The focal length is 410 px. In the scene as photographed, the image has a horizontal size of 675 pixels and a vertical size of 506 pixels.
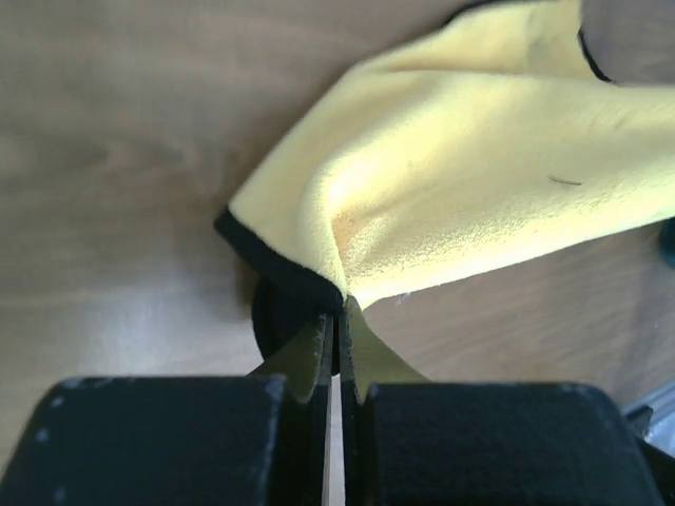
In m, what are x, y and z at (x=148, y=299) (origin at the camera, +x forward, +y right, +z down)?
(0.179, -0.084, 0.022)

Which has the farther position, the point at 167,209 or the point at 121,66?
the point at 167,209

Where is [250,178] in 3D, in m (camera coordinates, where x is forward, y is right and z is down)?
(0.188, -0.041, -0.033)

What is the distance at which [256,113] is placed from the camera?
18.3 centimetres

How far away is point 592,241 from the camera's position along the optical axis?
37.4 cm

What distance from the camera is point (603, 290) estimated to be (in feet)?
1.356

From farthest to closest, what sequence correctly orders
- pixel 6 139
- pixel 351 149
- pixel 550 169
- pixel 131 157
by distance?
1. pixel 550 169
2. pixel 351 149
3. pixel 131 157
4. pixel 6 139

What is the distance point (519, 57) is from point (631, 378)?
0.476m

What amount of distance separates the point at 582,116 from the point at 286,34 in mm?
171

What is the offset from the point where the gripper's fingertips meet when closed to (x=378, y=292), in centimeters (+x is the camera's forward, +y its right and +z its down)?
(2.1, 1.8, -0.1)

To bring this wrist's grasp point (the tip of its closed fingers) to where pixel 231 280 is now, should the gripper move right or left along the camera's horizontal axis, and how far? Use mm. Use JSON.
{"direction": "left", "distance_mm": 51}

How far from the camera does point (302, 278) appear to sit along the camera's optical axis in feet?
0.491

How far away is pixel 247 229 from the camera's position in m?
0.176

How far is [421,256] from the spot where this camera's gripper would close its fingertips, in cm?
4.9

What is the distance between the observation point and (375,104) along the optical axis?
0.660 ft

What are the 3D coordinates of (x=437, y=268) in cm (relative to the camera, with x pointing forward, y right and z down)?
(17.9, 4.2, 0.7)

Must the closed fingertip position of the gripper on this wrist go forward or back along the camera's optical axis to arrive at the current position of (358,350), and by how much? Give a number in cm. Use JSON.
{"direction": "back", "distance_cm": 5.8}

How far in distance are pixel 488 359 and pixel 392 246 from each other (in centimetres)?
20.5

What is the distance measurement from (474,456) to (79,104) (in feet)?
0.565

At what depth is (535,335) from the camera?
1.197 ft

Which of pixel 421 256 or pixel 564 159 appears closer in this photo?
pixel 421 256

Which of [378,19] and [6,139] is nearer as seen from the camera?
[6,139]

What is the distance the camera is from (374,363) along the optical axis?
8.4 cm

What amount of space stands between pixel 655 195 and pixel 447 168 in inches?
4.26

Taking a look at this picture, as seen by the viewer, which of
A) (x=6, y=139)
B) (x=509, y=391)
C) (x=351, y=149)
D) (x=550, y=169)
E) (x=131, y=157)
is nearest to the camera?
(x=509, y=391)

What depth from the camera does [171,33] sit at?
0.516ft
